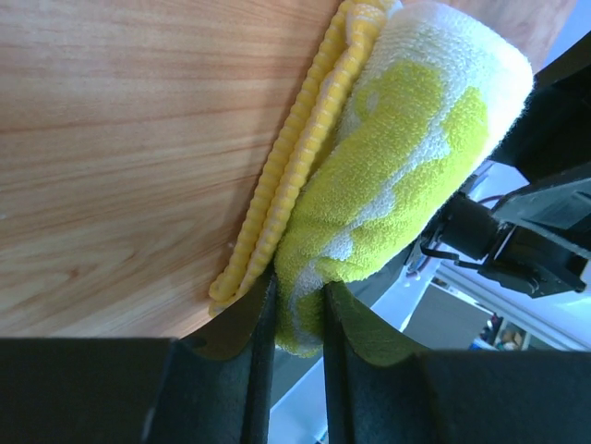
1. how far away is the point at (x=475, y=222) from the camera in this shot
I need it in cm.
40.8 cm.
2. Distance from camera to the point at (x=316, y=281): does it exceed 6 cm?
Yes.
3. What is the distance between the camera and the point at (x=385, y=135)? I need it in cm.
10.5 cm.
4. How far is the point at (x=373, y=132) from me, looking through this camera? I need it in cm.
10.7 cm.
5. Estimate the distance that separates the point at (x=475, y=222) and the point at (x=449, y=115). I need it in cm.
34.9 cm.
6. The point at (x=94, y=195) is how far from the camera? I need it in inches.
3.1 in.
